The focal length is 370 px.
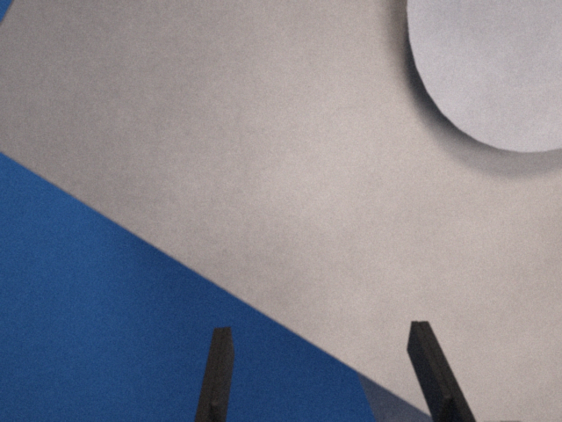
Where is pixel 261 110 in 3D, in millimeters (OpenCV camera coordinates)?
(-10, -50, 185)

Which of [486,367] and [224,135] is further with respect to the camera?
[486,367]

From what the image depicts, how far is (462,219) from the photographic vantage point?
21.2cm

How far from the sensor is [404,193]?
0.672 ft

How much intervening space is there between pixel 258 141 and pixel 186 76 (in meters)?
0.047

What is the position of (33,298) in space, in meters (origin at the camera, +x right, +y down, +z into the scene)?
(-0.694, 0.245, 1.037)

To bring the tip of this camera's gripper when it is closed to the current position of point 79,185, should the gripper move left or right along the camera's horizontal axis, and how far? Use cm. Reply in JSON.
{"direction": "left", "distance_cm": 11.7}

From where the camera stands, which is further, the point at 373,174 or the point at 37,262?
the point at 37,262

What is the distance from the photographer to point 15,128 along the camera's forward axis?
0.178m

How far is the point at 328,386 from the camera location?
121.1 cm

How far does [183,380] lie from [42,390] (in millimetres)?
421

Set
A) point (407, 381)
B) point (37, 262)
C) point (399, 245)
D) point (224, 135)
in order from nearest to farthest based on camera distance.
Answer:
1. point (224, 135)
2. point (399, 245)
3. point (407, 381)
4. point (37, 262)

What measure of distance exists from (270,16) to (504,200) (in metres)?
0.162

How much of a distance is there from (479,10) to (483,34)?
11mm

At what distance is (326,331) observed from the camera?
0.226 metres

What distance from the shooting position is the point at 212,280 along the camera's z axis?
210 mm

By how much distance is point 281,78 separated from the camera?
0.597ft

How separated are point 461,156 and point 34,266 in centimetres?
113.3

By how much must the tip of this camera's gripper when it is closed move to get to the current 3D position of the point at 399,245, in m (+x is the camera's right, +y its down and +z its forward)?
(0.055, -0.026, 0.081)

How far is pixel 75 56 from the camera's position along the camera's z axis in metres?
0.172

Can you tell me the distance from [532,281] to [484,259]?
3.8cm

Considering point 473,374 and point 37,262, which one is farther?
point 37,262

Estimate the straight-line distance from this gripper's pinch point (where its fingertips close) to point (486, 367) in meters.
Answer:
0.175

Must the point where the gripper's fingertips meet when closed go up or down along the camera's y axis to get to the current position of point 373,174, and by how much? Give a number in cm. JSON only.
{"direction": "up", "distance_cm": 6.5}

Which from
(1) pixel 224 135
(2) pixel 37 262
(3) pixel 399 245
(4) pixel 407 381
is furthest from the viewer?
(2) pixel 37 262

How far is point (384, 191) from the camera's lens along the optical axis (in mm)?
203

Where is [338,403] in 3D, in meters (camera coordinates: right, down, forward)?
(0.192, 0.644, 1.235)
